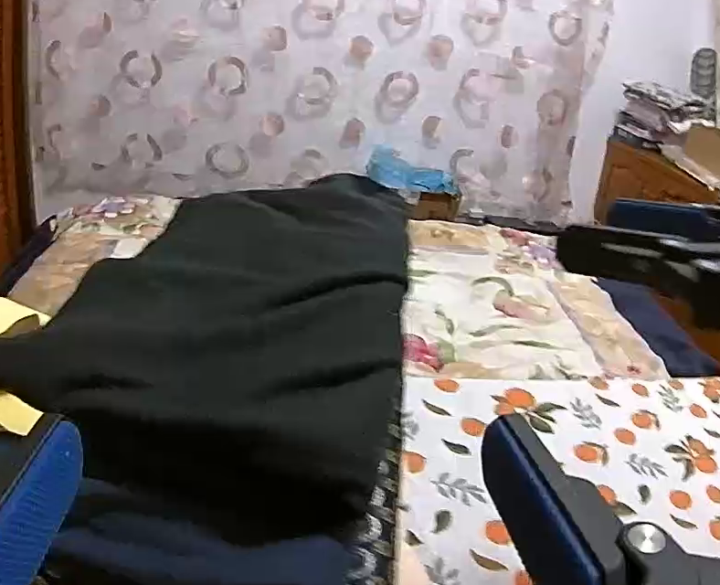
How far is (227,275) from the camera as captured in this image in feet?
0.88

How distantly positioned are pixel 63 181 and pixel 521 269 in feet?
5.36

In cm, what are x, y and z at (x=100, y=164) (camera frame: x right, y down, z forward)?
(-93.9, -47.2, 188.3)

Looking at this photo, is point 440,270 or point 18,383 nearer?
point 18,383

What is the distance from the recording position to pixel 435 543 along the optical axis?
12.17 inches

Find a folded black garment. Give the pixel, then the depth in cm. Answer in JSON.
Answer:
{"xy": [222, 339], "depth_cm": 22.9}

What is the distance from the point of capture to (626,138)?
204.0 cm

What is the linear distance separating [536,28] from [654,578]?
2148 millimetres

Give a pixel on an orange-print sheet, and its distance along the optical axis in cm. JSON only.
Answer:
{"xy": [615, 485], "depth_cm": 36.8}

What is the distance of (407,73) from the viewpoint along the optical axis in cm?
191.0

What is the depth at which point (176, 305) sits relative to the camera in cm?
24.9

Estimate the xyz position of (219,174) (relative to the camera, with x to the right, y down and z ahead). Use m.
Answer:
(-0.501, -0.428, 1.973)

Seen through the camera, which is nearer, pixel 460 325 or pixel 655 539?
pixel 655 539

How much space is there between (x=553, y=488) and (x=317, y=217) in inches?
10.35

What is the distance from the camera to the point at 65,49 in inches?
65.53

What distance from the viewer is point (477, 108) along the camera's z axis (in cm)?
198.8

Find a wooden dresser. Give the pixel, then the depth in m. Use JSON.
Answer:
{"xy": [661, 184], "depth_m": 1.829}

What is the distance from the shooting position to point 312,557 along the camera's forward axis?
193 mm

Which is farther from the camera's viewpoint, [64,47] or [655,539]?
[64,47]

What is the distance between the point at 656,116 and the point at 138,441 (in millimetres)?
2162
